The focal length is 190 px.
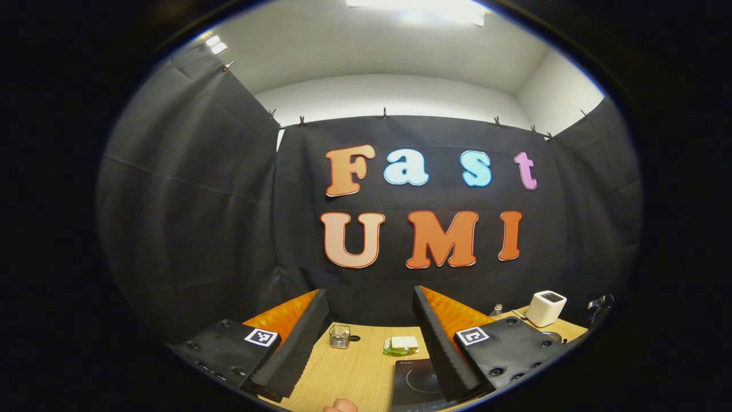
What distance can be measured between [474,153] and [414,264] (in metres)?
0.730

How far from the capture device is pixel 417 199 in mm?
821

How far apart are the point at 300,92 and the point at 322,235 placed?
2.411 metres

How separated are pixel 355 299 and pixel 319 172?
2.537ft

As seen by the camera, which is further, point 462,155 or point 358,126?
point 358,126

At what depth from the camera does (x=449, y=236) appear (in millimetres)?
749

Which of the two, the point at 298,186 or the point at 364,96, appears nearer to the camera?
the point at 298,186

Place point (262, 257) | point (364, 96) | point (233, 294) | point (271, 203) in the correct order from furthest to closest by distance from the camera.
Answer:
point (364, 96)
point (271, 203)
point (262, 257)
point (233, 294)

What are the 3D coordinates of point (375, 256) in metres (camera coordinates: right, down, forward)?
(0.049, 0.247, 0.811)

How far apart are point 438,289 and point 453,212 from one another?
418 mm

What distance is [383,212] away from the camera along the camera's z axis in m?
0.840

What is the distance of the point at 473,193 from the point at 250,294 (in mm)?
1176

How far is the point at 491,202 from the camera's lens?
0.747 m

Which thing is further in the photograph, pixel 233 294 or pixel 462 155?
pixel 462 155

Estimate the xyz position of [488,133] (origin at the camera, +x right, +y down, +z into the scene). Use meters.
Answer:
(0.756, -0.522, 0.844)

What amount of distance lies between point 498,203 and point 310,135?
115.0 cm

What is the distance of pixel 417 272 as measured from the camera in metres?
0.763

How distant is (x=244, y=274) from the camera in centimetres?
61.5

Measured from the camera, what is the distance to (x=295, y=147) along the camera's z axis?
100.1 centimetres

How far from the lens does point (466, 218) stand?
74.8 centimetres

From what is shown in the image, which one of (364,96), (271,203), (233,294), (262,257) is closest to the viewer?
(233,294)

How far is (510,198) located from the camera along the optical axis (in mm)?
727

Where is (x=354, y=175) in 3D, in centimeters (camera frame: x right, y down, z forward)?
(-5.0, -18.8, 91.2)
